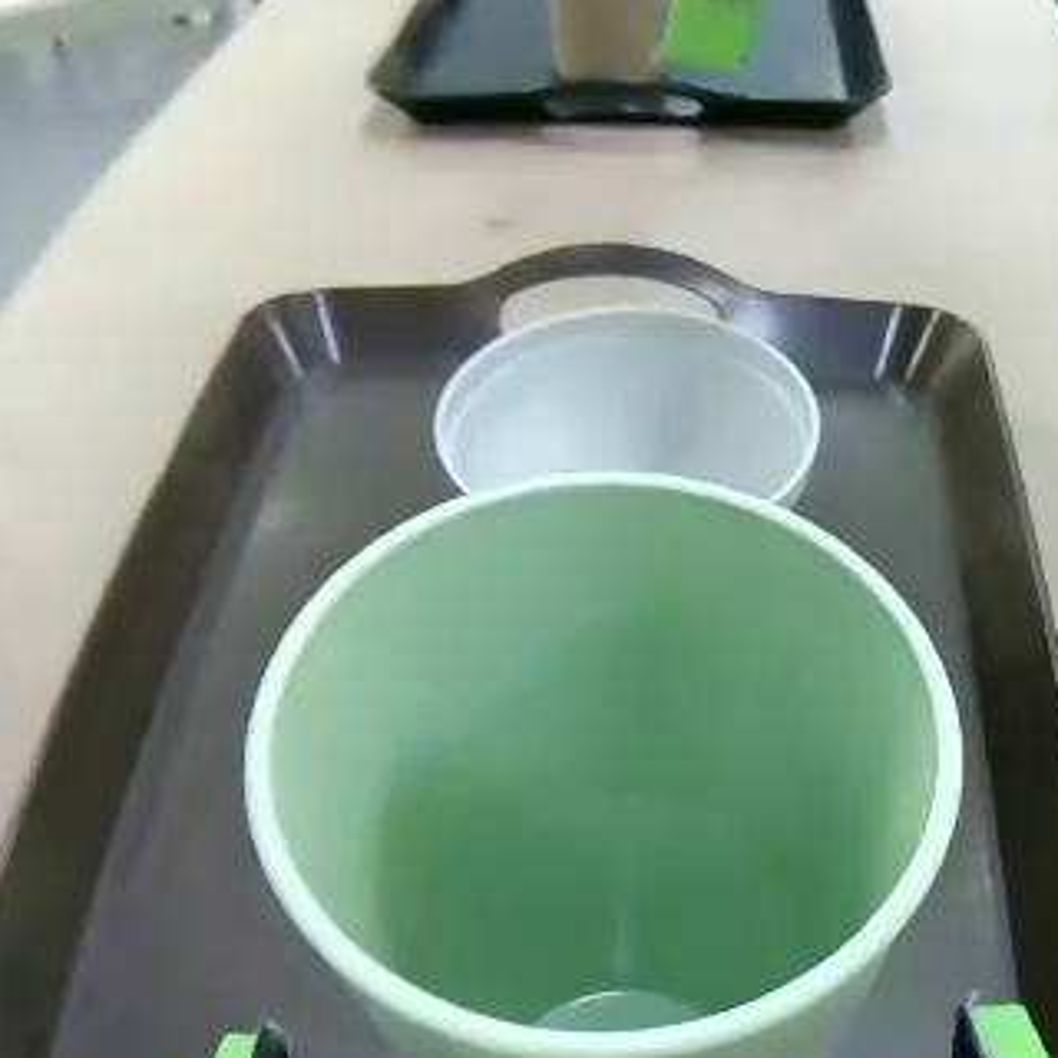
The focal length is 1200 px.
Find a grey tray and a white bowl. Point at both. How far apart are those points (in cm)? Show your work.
Grey tray: pixel (133, 943), depth ≈ 29.6 cm
White bowl: pixel (656, 391), depth ≈ 38.5 cm
Difference across the image ≈ 21.8 cm
Depth difference = 38.5 - 29.6 = 8.9 cm
Distance = sqrt(difference across the image^2 + depth difference^2) = sqrt(21.8^2 + 8.9^2) = 23.5 cm
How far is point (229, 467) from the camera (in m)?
0.401
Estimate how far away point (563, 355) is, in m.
0.381
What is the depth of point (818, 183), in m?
0.558
